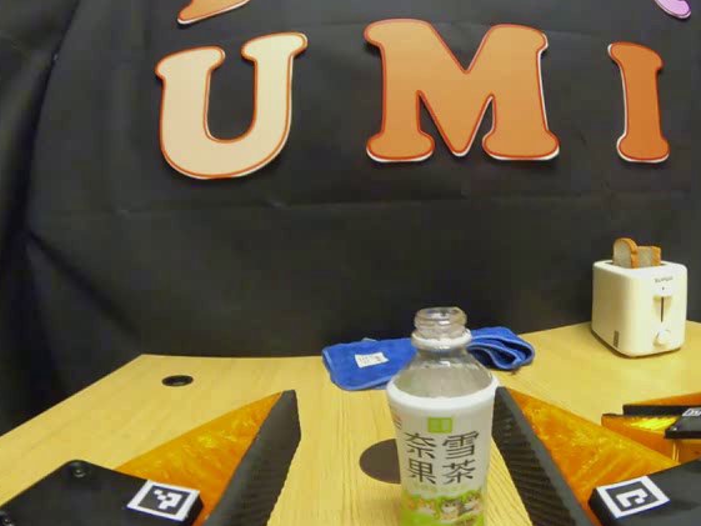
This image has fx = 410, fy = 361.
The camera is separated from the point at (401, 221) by 67.4 cm.
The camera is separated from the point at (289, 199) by 65.4 cm.
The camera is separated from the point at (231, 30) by 59.9 cm.
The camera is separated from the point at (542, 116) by 65.1 cm.
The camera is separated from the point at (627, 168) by 65.2 cm.
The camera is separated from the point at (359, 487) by 32.9 cm.
